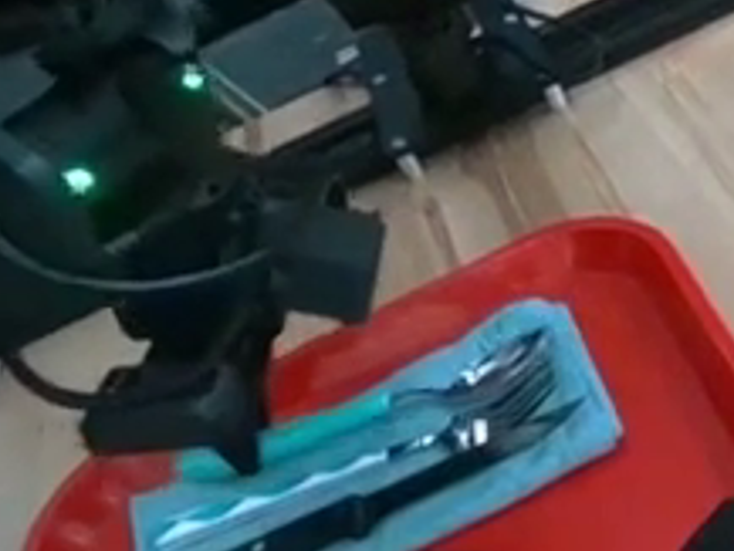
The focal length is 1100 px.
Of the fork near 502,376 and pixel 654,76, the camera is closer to the fork near 502,376.
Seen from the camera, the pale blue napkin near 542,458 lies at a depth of 19.1 inches.
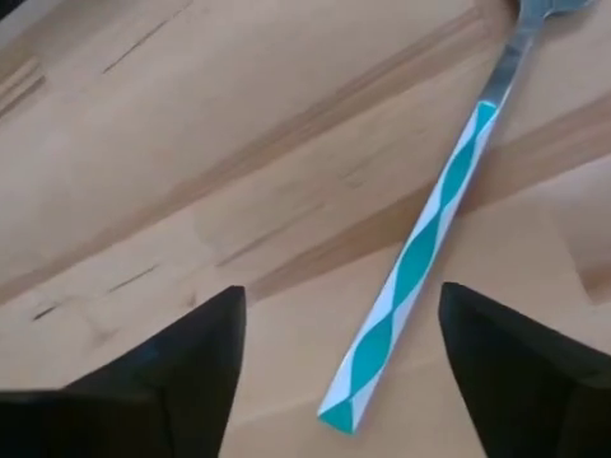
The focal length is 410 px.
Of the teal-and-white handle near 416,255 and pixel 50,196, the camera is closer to the teal-and-white handle near 416,255.
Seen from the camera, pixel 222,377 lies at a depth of 3.3 inches.
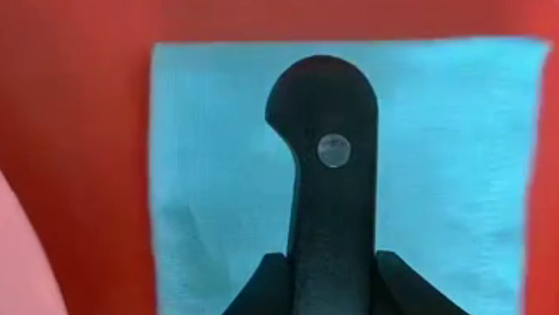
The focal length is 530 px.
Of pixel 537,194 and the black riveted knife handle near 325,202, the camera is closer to the black riveted knife handle near 325,202.
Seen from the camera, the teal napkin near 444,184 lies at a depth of 6.0 inches.
